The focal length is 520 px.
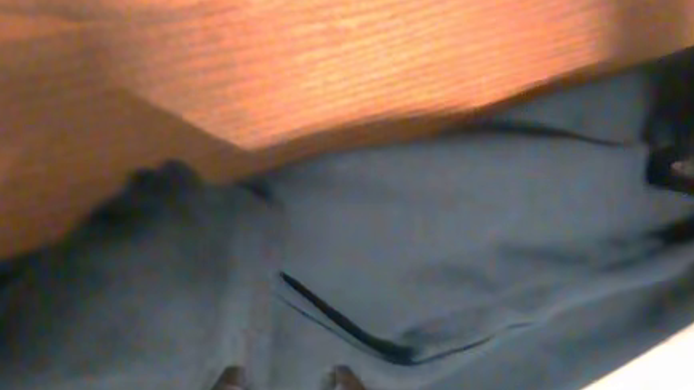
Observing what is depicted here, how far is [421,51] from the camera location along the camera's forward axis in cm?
25.6

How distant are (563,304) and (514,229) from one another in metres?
0.051

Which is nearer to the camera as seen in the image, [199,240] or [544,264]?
[199,240]

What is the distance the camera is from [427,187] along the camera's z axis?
0.247 meters

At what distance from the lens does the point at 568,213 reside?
28.6 cm

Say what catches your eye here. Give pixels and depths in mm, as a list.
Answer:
- fabric (461, 240): 255 mm

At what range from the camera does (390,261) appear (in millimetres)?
238

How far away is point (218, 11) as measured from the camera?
8.27 inches

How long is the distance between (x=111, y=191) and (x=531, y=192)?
199 mm

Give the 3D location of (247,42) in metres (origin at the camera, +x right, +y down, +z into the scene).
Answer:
(-0.042, -0.064, 0.215)

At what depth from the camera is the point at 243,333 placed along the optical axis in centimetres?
20.1

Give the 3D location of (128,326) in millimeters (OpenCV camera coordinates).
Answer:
(-79, 48, 179)

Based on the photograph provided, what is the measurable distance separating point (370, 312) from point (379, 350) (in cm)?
1.8

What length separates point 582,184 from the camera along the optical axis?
0.947ft

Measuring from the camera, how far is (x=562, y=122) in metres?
0.290

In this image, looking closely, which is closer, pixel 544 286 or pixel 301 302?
pixel 301 302

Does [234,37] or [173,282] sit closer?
[173,282]

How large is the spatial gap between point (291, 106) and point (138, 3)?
0.073 metres
